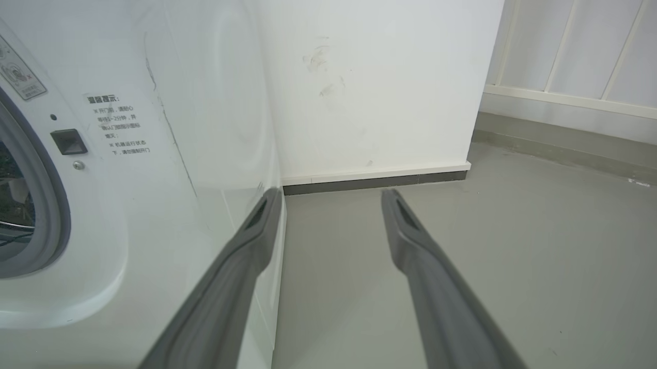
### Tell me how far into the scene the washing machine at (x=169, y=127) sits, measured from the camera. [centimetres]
19.6 centimeters

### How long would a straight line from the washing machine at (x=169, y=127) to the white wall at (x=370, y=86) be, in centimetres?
69.7 centimeters

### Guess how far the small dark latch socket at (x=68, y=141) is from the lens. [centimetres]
21.0 centimeters

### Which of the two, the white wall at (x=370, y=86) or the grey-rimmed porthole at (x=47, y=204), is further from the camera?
the white wall

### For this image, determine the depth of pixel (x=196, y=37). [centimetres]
25.3 centimeters

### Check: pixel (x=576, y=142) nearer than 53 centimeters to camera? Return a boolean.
false

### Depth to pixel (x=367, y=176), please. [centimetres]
94.0 centimeters

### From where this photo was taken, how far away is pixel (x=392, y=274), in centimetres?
65.7 centimeters

